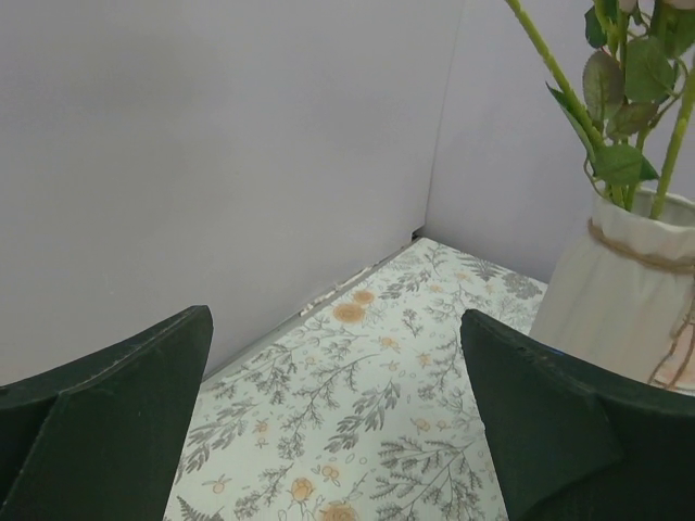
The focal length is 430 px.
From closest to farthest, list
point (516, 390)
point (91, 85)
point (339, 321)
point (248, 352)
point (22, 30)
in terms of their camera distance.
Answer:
1. point (516, 390)
2. point (22, 30)
3. point (91, 85)
4. point (248, 352)
5. point (339, 321)

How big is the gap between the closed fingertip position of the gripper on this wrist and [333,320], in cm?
37.6

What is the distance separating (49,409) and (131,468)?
0.114ft

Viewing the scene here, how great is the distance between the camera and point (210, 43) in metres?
0.335

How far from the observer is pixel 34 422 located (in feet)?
0.208

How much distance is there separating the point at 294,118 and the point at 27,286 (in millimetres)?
278

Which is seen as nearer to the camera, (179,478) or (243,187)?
(179,478)

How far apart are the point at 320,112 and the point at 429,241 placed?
33.0 cm

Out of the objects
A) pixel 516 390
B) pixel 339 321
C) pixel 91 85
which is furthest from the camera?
pixel 339 321

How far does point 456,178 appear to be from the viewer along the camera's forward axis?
2.287ft

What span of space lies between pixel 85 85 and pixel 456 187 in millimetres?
558

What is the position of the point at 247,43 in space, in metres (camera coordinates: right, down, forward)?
(-0.079, -0.189, 0.363)

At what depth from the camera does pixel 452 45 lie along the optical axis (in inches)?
24.26

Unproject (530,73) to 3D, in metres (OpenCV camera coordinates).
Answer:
(0.260, -0.260, 0.574)

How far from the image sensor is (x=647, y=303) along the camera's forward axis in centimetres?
24.9

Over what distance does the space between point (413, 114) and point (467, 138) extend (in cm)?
10.9

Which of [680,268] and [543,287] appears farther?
[543,287]

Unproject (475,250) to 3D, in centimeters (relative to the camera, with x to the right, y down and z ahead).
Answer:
(23.1, -2.4, 72.4)

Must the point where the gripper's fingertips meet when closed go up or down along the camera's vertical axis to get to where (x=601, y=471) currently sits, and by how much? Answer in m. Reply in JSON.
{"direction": "down", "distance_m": 0.017}

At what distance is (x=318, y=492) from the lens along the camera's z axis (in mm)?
337

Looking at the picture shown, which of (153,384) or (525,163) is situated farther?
(525,163)

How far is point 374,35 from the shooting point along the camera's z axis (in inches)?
19.09

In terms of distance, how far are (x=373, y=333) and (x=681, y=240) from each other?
325 millimetres

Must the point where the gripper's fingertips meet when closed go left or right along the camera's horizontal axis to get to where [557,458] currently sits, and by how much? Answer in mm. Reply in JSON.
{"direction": "right", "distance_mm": 45}

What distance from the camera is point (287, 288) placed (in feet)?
1.708

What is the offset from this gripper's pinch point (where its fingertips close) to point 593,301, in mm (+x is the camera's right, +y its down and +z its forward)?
(164, 6, 121)

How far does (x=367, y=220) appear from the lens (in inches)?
24.31
